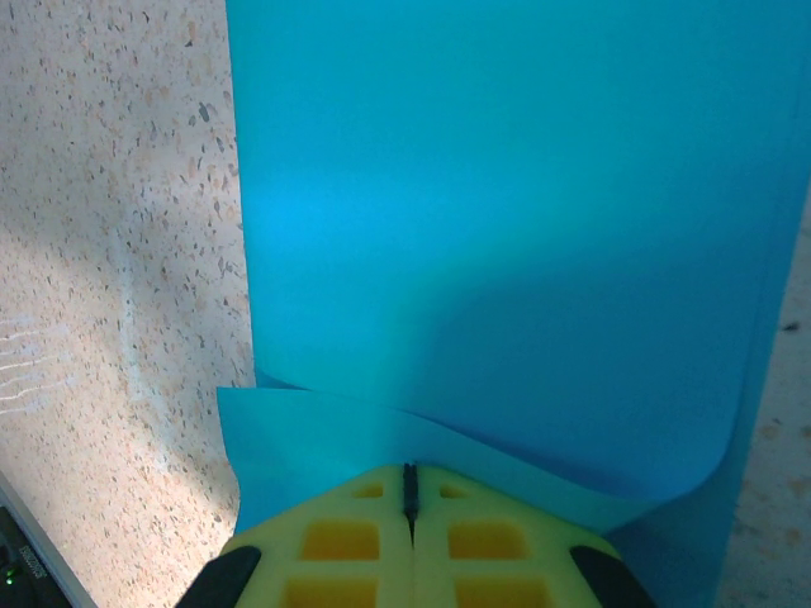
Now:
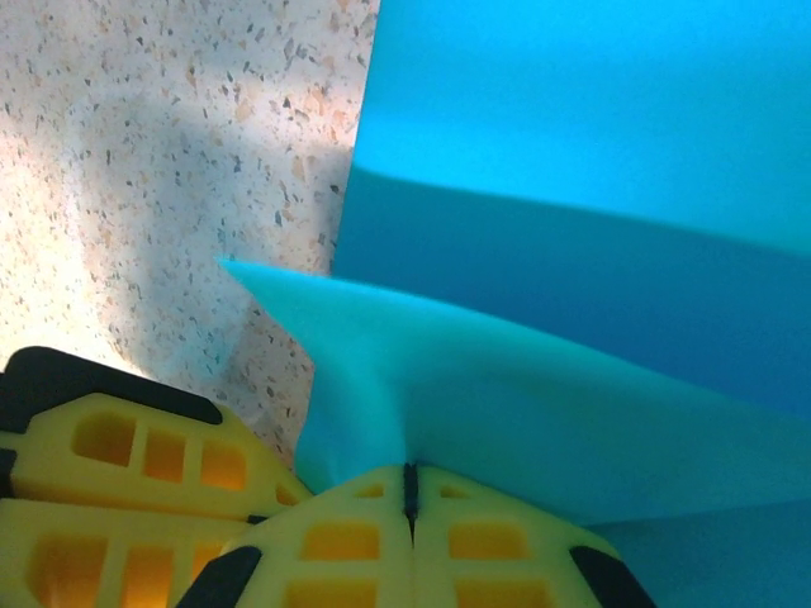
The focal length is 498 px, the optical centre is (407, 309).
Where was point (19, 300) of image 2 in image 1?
[71, 428]
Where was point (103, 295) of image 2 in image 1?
[128, 430]
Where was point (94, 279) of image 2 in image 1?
[120, 417]
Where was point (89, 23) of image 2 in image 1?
[95, 227]
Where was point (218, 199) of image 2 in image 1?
[193, 366]
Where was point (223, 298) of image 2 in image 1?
[208, 441]
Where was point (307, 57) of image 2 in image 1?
[233, 271]
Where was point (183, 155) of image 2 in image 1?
[166, 330]
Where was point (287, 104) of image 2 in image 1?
[226, 303]
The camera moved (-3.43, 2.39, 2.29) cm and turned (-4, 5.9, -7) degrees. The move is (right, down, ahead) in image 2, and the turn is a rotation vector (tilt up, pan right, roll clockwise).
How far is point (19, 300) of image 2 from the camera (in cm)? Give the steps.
Same point in image 1: (71, 428)
Lens distortion: small
With the camera's turn undone = (71, 428) rotated by (4, -5.9, 7) degrees = (-16, 352)
Disparity in y = 352 - 300 = 52 px
Pixels from centre = 352 - 309 = 43 px
Depth = (focal length × move down - pixels from centre × move ahead) / disparity = (498 × 2.39 - 43 × 2.29) / 52 = (1190.22 - 98.47) / 52 = 1091.75 / 52 = 21.0 cm
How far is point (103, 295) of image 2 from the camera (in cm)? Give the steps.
Same point in image 1: (128, 430)
Lens distortion: small
With the camera's turn undone = (128, 430) rotated by (4, -5.9, 7) degrees = (49, 361)
Disparity in y = 361 - 295 = 66 px
Pixels from centre = 361 - 309 = 52 px
Depth = (focal length × move down - pixels from centre × move ahead) / disparity = (498 × 2.39 - 52 × 2.29) / 66 = (1190.22 - 119.08) / 66 = 1071.14 / 66 = 16.2 cm
